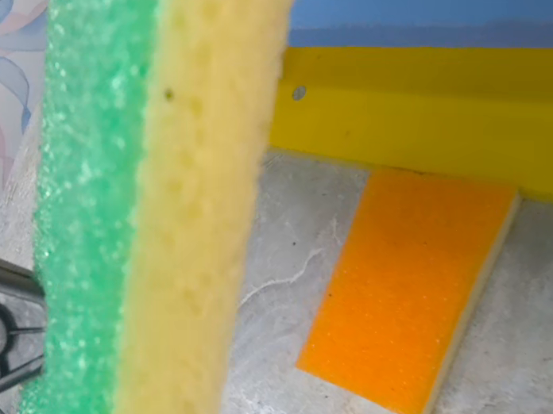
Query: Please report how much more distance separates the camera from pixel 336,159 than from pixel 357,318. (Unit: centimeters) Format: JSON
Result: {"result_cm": 5.7}
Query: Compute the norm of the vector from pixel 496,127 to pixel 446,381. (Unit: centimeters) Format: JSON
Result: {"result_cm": 12.3}
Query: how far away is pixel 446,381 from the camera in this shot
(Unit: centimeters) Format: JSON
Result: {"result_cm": 29.8}
